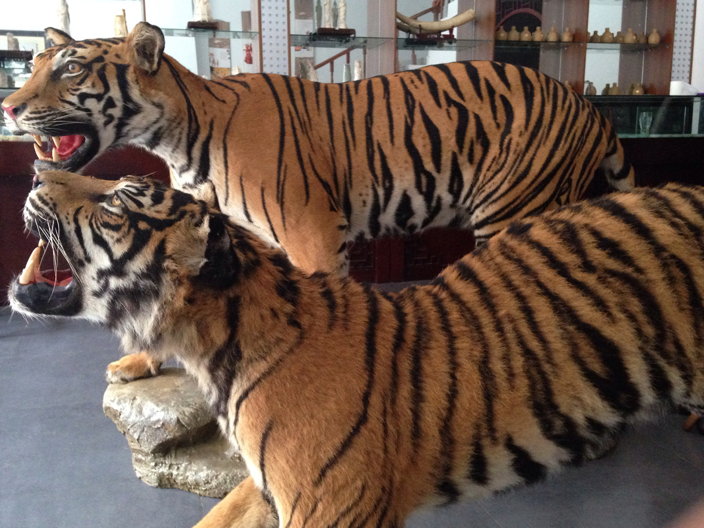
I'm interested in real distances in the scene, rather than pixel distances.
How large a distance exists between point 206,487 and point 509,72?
2318mm

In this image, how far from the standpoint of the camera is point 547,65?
21.5 ft

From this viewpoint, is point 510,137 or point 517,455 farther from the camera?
point 510,137

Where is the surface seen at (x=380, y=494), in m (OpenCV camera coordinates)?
(0.06, 0.49, 1.34)

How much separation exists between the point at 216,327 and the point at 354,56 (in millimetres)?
4634

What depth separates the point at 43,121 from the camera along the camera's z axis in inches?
95.5

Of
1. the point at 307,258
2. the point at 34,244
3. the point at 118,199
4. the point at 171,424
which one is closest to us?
the point at 118,199

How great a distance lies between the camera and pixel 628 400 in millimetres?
1507

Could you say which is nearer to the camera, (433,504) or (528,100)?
(433,504)

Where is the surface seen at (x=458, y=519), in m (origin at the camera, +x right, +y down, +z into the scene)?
(0.34, 0.82, 2.01)

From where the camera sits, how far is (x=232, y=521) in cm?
161

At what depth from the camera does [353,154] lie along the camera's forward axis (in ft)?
9.70

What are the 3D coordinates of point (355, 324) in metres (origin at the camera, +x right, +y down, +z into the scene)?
(0.01, 0.14, 1.49)

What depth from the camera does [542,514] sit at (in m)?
2.05

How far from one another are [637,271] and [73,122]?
2.14 metres

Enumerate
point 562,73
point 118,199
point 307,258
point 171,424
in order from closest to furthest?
point 118,199
point 171,424
point 307,258
point 562,73

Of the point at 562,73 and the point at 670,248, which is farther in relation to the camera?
the point at 562,73

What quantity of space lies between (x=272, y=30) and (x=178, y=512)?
376 centimetres

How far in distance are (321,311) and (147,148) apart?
1.62 metres

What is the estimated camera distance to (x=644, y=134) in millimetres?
4865

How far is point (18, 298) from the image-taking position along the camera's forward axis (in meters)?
1.49

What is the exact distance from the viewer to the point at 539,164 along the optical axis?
3.01 meters

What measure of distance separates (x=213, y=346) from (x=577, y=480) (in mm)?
1536
